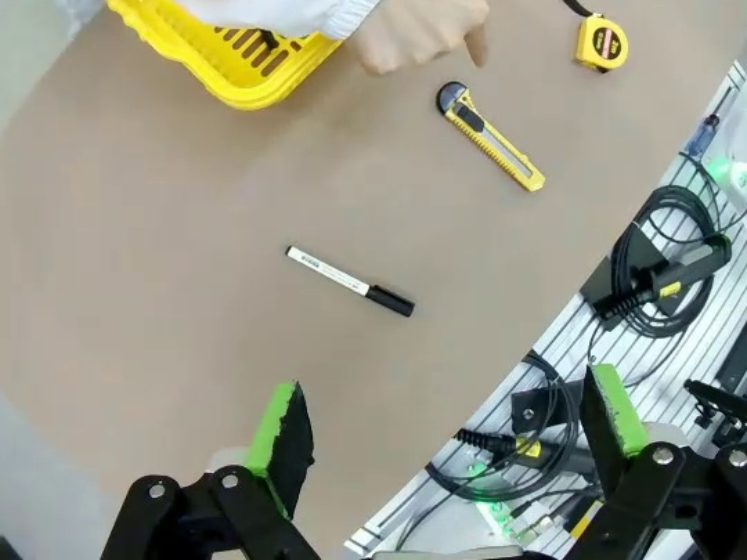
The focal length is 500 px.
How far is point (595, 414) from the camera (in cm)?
12.7
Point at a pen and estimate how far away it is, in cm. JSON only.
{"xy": [376, 293], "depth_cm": 50.5}
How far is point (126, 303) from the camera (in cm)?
46.9
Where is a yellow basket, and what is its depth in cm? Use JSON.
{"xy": [238, 65], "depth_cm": 48.7}
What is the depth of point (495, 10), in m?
0.575
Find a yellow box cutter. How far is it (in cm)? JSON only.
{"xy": [454, 97], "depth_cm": 53.1}
